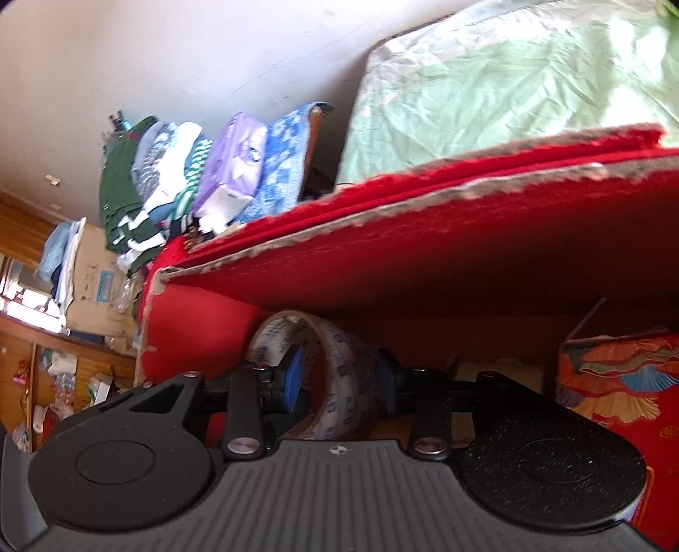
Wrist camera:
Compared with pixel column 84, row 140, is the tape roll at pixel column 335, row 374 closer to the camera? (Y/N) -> Y
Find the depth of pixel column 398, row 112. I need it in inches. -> 11.0 inches
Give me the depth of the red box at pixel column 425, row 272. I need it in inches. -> 4.5 inches
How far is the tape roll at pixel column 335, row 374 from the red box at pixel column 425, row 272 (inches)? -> 2.8 inches
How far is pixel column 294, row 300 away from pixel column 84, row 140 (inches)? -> 39.6 inches
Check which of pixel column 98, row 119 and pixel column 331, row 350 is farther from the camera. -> Pixel column 98, row 119
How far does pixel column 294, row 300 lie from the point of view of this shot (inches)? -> 7.6 inches
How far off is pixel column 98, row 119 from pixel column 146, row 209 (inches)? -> 17.8 inches
